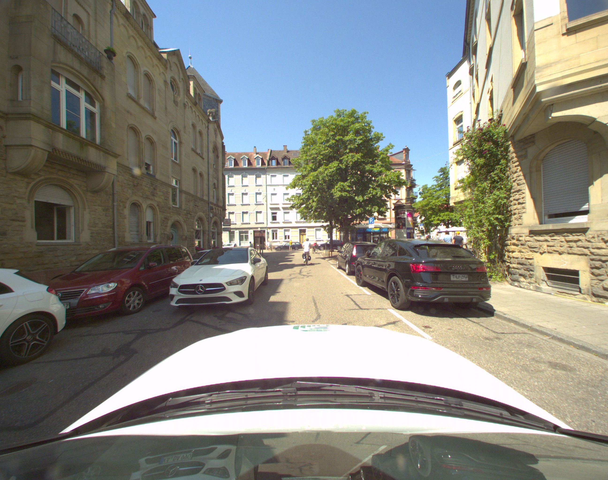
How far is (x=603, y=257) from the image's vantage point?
482cm

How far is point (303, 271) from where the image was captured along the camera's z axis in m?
12.3

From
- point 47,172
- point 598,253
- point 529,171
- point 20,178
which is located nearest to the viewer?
point 598,253

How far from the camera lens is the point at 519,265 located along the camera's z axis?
671 cm

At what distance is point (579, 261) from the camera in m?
5.28

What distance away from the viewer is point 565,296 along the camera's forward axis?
546cm

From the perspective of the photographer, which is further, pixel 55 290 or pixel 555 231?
pixel 555 231

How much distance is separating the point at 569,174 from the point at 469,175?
4.06 m

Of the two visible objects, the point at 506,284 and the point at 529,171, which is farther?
the point at 506,284

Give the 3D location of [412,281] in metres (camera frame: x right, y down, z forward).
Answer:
(2.15, 0.87, 4.66)

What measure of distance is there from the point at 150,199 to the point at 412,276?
14.1 meters

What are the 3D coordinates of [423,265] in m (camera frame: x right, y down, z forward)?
(2.39, 0.54, 4.70)

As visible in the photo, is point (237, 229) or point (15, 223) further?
point (237, 229)

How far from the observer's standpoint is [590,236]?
5.06m

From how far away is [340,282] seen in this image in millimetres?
8567

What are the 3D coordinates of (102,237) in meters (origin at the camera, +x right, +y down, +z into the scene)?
(-8.85, -0.07, 9.78)

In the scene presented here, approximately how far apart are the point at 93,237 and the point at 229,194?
3561 centimetres

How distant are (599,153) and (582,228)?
1.62m

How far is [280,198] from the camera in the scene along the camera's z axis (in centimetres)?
4368

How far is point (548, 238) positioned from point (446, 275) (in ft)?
12.4

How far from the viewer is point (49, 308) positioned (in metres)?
3.47

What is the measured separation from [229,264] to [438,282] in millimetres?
4784

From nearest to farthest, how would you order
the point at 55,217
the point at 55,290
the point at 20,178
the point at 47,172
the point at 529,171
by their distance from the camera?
the point at 55,290 → the point at 529,171 → the point at 20,178 → the point at 47,172 → the point at 55,217
